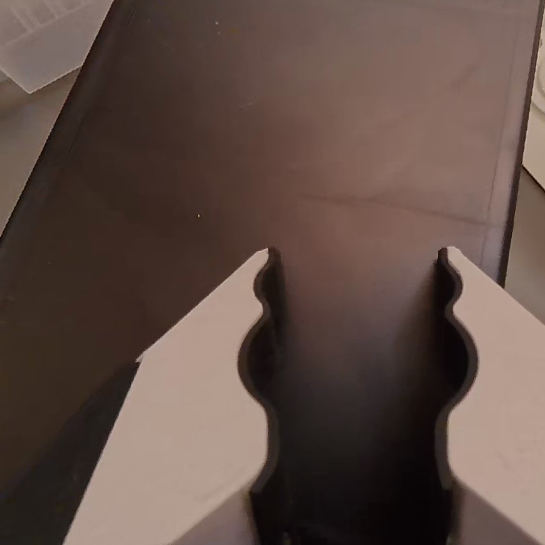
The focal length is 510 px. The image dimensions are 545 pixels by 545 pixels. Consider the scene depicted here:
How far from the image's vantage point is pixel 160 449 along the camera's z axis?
77 millimetres

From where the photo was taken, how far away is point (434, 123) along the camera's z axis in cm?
16.6

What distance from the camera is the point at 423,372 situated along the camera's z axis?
0.135 m

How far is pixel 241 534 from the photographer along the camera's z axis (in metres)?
0.069

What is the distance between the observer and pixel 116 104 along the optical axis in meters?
0.192

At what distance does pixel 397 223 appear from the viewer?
0.506 ft
